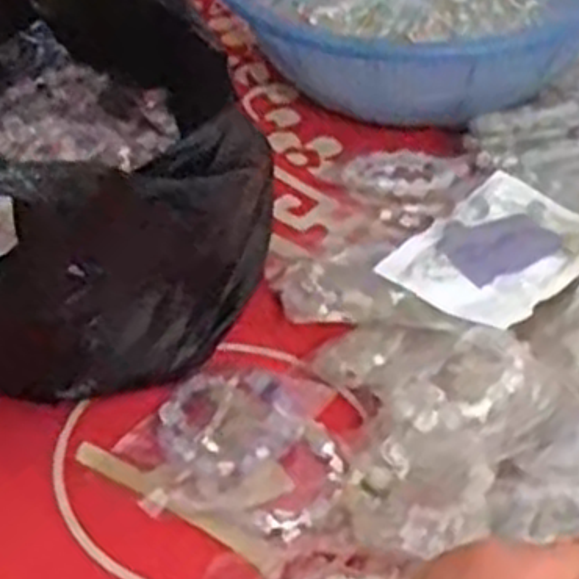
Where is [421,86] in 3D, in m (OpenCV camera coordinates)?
(0.074, -0.113, 0.592)

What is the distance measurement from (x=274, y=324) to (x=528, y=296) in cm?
12.0

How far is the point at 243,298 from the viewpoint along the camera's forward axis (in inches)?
20.63

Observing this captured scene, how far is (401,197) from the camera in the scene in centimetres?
59.1

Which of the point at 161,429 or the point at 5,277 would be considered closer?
the point at 5,277

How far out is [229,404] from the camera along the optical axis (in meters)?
0.475

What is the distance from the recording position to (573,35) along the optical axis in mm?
588

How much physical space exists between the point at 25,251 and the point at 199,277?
116 mm

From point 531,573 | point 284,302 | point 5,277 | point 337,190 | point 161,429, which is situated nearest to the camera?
point 531,573

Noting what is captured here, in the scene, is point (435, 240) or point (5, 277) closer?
point (5, 277)

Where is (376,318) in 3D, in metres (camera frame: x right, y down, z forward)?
(0.040, 0.013, 0.494)

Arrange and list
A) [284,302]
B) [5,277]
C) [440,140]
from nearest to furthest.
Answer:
1. [5,277]
2. [284,302]
3. [440,140]

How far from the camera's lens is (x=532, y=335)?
0.465 metres

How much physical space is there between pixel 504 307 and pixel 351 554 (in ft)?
0.437

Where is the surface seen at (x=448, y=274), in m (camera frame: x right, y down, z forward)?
(0.073, -0.007, 0.495)

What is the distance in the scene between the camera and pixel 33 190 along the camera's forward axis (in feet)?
1.141

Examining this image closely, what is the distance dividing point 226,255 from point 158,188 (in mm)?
89

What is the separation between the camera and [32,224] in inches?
14.52

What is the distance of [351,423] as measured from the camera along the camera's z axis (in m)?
0.474

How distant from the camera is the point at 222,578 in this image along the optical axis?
409 mm

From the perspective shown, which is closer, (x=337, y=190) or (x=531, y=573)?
(x=531, y=573)

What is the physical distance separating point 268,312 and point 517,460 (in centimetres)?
14.4

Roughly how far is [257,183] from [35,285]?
5.61 inches
